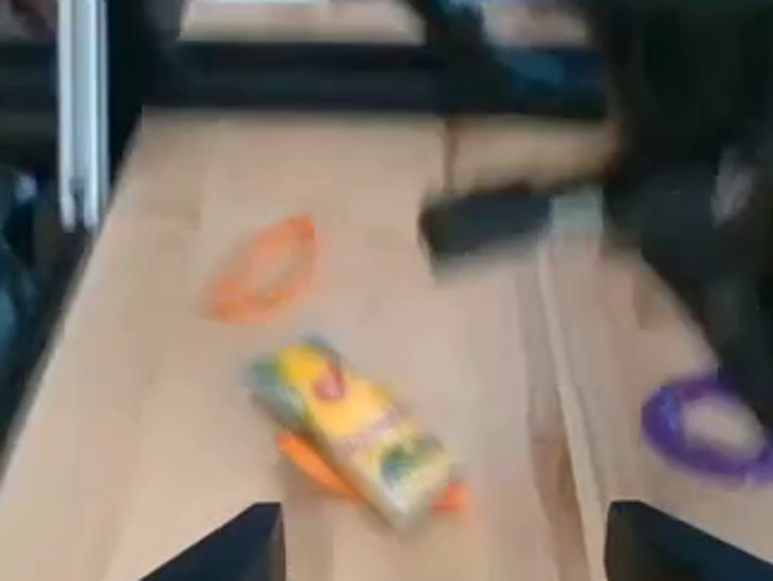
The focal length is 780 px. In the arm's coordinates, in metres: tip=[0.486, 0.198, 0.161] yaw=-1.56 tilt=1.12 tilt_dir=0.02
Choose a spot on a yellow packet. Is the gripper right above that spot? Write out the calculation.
Yellow packet: at (327, 404)
Going straight down, the gripper lands: below the image
Gap right in the image: about -0.039 m
Gap up in the image: about 0.151 m
Image right, in the arm's axes = (cos(yaw), sin(yaw)) = (cos(-1.56), sin(-1.56)) = (0.011, -1.000)
Image up, in the arm's axes = (-sin(yaw), cos(yaw)) = (1.000, 0.011)
Move = gap right * image right + gap up * image up = -0.039 * (0.011, -1.000) + 0.151 * (1.000, 0.011) = (0.151, 0.041) m
Target = tip + move = (0.486, 0.198) + (0.151, 0.041) = (0.637, 0.239) m
Length of the move = sqrt(0.151^2 + 0.041^2) = 0.156 m
Lined up (within 0.02 m)? 0.156 >= 0.02, so no
